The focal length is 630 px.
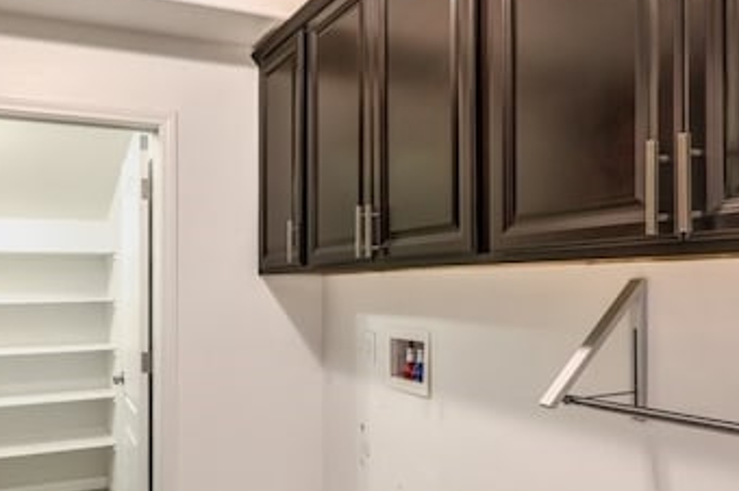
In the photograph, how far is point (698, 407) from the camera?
1.47 metres

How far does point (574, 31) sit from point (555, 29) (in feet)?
0.16

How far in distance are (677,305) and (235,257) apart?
1.69 meters

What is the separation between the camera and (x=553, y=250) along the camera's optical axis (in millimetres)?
1346

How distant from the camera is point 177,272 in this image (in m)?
2.52

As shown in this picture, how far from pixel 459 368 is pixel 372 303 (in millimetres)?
567

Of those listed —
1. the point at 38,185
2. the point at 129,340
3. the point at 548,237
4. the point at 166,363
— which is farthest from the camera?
the point at 38,185

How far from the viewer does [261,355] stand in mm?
2696

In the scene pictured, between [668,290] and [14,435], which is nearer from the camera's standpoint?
[668,290]

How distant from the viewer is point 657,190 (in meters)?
1.14

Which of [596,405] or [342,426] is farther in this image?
[342,426]

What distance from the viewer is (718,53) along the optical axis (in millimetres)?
1107

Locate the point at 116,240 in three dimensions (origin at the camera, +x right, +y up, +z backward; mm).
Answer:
(-1625, 39, -3851)

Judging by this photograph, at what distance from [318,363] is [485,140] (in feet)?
5.30

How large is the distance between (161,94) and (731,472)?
2234mm

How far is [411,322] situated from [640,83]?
4.23 ft

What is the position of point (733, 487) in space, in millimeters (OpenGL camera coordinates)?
(730, -505, -1397)

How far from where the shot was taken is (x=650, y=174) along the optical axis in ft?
3.77

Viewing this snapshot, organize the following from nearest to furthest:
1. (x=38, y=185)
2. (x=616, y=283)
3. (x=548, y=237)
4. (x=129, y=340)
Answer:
(x=548, y=237)
(x=616, y=283)
(x=129, y=340)
(x=38, y=185)

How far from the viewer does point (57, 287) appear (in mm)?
4030

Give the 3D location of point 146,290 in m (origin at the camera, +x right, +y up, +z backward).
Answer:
(-0.97, -0.19, -2.60)

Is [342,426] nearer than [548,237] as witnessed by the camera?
No

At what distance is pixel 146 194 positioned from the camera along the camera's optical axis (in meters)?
2.65
